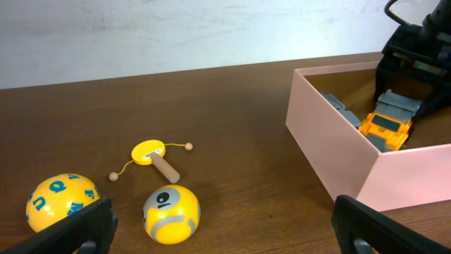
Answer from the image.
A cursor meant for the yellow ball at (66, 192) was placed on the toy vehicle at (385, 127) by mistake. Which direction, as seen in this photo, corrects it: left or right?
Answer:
left
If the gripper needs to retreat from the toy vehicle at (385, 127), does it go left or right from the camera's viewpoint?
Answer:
left
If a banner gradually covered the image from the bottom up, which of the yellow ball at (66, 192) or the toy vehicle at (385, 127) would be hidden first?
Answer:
the yellow ball
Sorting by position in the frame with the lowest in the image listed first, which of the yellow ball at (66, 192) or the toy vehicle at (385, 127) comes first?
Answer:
the yellow ball
